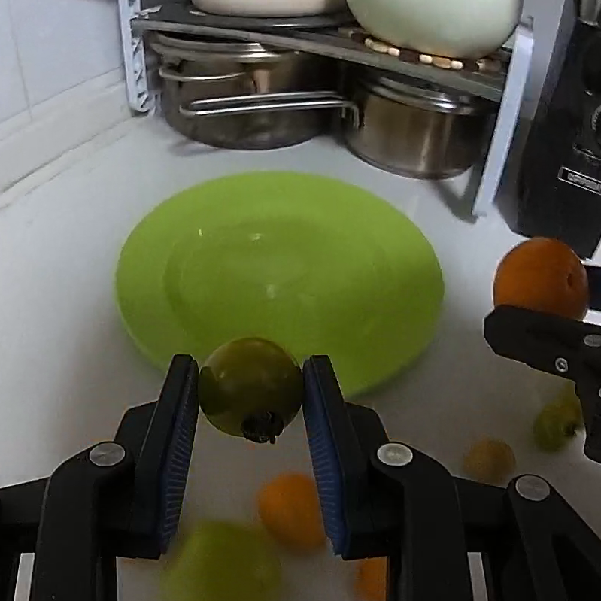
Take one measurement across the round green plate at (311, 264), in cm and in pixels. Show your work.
Real span ≈ 21.9 cm
Opposite edges: (121, 252), (441, 303)
Span in pixels = √((441 - 121)² + (303 - 252)²) = 324 px
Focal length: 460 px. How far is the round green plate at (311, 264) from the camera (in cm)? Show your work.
Distance = focal length × real span / span in pixels = 460 × 21.9 / 324 = 31.1 cm
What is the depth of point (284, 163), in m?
0.449
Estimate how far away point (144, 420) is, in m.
0.089
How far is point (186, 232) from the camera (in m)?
0.348
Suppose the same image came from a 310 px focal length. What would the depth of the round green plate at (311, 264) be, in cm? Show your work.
Distance = focal length × real span / span in pixels = 310 × 21.9 / 324 = 21.0 cm
